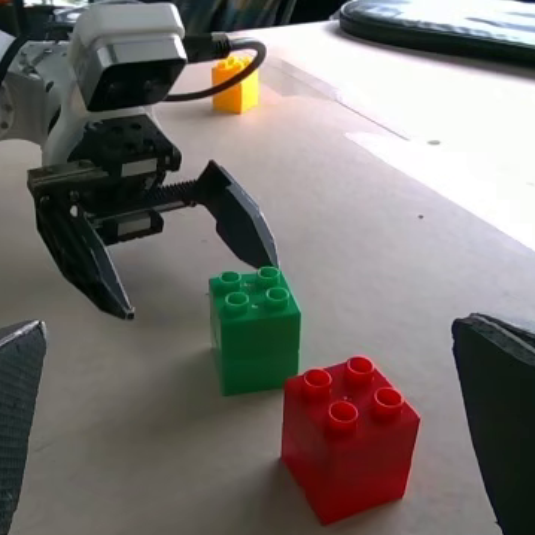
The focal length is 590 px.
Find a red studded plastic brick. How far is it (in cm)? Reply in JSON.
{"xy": [350, 426], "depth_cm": 16.7}
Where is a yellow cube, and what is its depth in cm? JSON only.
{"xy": [242, 99], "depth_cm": 50.6}
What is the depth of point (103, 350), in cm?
25.8
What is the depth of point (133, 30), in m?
0.25
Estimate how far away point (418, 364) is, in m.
0.24
